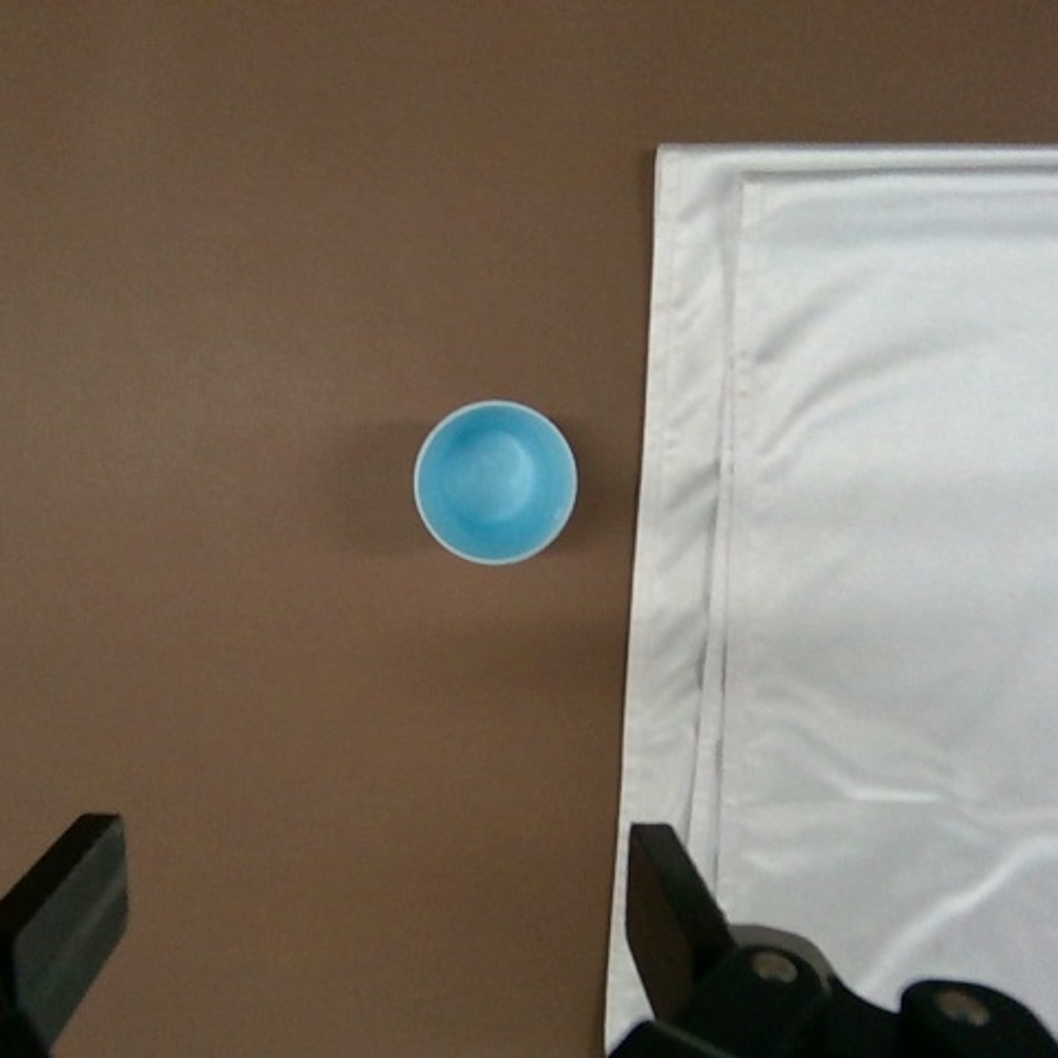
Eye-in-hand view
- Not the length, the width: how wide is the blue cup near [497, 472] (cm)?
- 8.4 centimeters, roughly.
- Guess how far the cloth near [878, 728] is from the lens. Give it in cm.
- It's roughly 49.3 centimeters from the lens.
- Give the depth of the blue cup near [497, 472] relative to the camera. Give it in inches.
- That's 19.0 inches.
